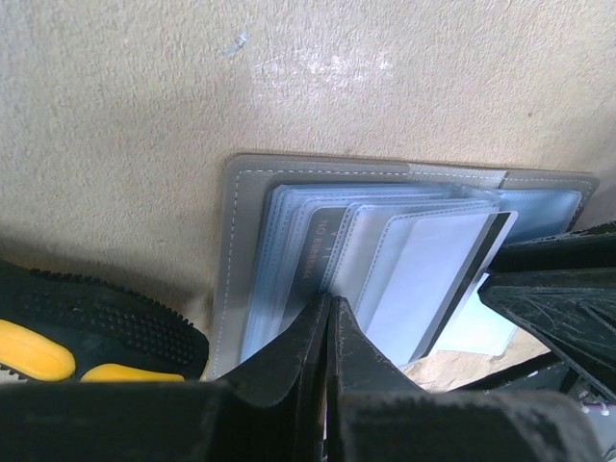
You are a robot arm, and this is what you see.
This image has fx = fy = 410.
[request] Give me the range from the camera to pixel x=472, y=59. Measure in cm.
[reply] 11.7 centimeters
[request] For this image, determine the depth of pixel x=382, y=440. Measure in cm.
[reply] 2.9 centimeters
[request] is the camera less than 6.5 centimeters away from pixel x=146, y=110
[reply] Nope
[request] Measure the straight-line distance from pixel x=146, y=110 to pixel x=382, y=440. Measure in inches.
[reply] 3.7 inches
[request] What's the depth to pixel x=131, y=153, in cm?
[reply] 10.7 centimeters
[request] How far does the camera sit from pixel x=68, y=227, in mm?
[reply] 115 millimeters
